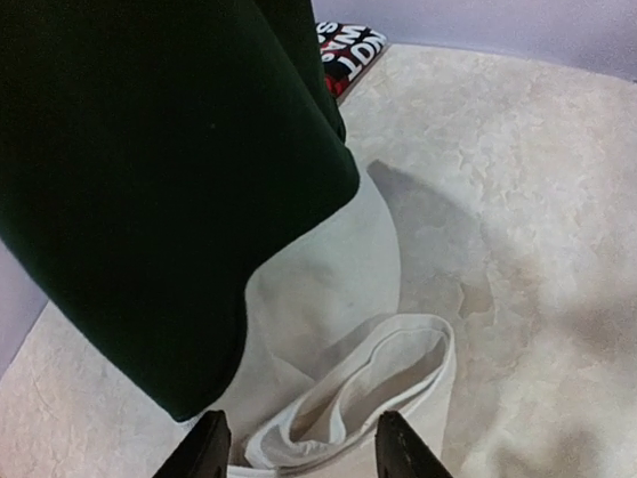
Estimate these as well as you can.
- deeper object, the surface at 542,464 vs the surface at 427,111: surface at 427,111
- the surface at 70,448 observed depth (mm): 337
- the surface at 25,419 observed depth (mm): 380
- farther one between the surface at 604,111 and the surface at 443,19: surface at 443,19
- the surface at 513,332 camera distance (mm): 268
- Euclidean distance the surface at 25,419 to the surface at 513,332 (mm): 578
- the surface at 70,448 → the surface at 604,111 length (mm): 710
